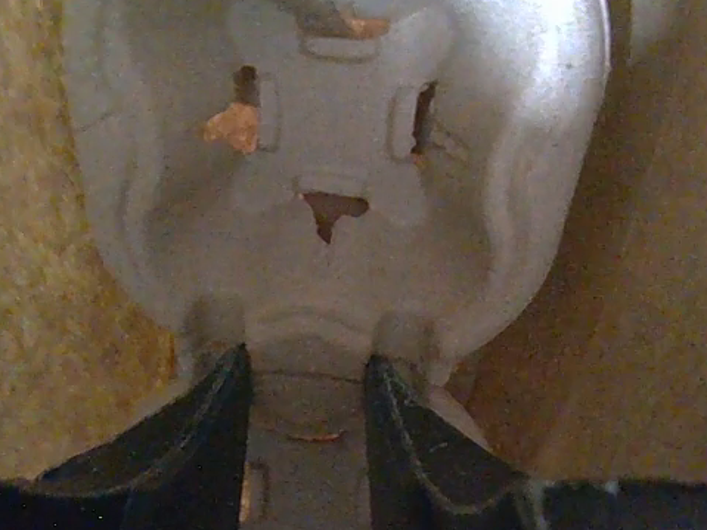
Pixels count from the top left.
(1) Give me the depth of the grey pulp cup carrier seen at column 340, row 127.
Solution: roughly 12.5cm
(2) Tell me whether the spot at column 350, row 244 is closer to the camera than the spot at column 630, row 496.
Solution: no
(3) Could you estimate how far the spot at column 421, row 453 is from the camera?
Solution: roughly 8.0cm
(4) Tell me the distance from the viewpoint to the spot at column 450, row 143.
Solution: roughly 12.1cm
(5) Let me check the distance from the grey pulp cup carrier seen at column 340, row 127 to the spot at column 194, row 369.
Solution: roughly 6.4cm
(6) Estimate how far from the lens the spot at column 501, row 186 is.
Solution: roughly 11.6cm
(7) What is the distance between the camera and the spot at column 194, row 369?
Solution: roughly 13.3cm
